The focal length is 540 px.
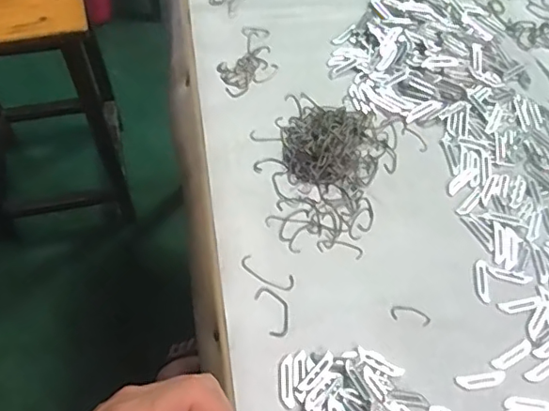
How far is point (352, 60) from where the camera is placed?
0.609m

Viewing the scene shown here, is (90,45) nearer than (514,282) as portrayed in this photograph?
No

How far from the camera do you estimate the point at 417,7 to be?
64.3cm

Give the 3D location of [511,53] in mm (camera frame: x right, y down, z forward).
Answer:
(270, -174, 634)

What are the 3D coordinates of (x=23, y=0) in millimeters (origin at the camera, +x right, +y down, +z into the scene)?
(-393, -323, 831)

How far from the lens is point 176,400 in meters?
0.274

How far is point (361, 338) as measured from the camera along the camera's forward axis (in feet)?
1.522

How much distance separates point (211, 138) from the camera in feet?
1.789

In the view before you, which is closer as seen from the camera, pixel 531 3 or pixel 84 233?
pixel 531 3

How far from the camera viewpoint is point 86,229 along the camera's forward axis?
50.61 inches

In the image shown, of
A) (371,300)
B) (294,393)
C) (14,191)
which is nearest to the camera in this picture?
(294,393)

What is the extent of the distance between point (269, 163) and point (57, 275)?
0.924 meters

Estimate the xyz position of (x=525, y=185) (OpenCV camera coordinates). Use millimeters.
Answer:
(249, -20, 553)

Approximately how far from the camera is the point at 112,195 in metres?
1.268

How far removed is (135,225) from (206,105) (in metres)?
0.787

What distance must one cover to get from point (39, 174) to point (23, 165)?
0.048 meters

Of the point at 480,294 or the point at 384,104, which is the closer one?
the point at 480,294

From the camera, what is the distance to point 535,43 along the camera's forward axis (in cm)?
65.2

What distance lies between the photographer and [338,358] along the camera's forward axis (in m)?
0.448

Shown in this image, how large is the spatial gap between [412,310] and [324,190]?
0.136 m

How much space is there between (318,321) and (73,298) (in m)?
0.956

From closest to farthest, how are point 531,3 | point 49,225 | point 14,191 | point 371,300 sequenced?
point 371,300 → point 531,3 → point 49,225 → point 14,191

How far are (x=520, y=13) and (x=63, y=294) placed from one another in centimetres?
108.9
